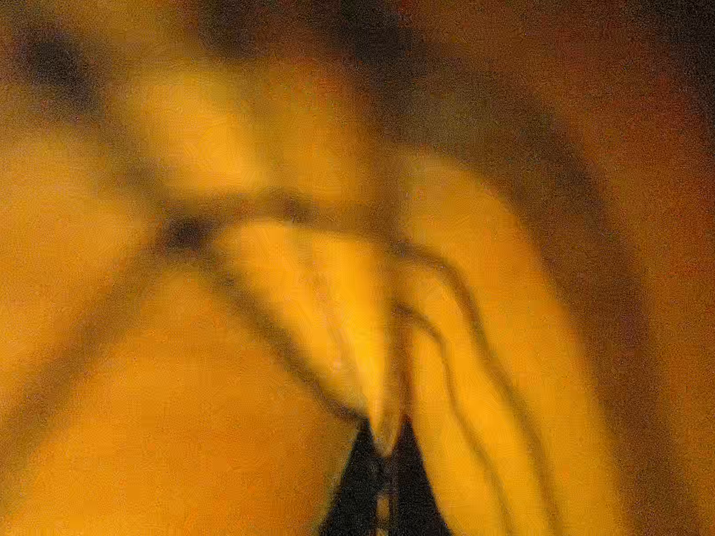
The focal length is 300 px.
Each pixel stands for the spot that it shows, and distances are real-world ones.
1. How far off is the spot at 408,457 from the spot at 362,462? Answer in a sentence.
The direct distance between the spot at 362,462 and the spot at 408,457 works out to 1.1 cm.
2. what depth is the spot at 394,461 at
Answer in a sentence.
The spot at 394,461 has a depth from the camera of 7.6 cm.
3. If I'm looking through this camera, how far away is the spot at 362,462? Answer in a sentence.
The range from the camera to the spot at 362,462 is 7.4 cm.
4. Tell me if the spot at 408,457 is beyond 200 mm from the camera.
No
